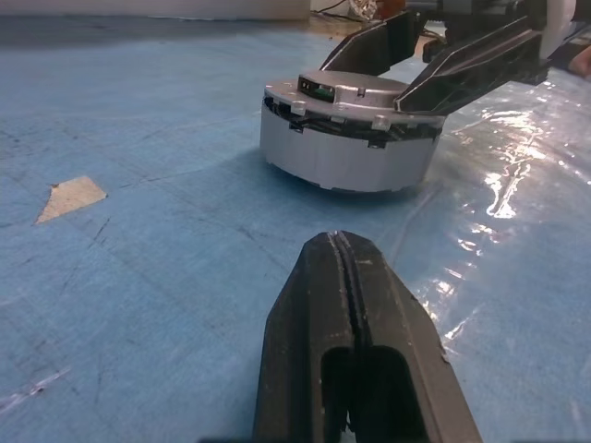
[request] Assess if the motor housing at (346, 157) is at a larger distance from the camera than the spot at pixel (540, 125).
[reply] No
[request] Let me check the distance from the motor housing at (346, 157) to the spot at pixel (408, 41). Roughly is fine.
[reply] 11 centimeters
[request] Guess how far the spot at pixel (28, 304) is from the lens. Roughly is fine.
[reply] 11 centimeters
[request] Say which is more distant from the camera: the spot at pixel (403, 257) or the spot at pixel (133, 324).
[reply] The spot at pixel (403, 257)
